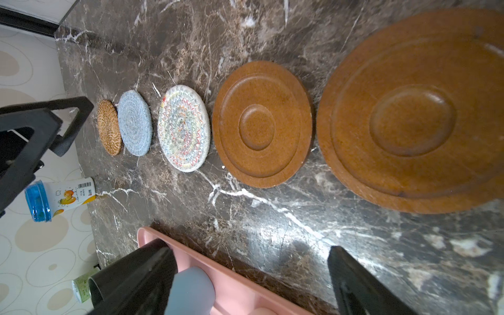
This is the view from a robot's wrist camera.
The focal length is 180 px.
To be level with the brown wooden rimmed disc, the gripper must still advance 0.044m.
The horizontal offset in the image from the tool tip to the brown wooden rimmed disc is 0.098m to the right.
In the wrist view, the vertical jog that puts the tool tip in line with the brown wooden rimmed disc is 0.059m up.
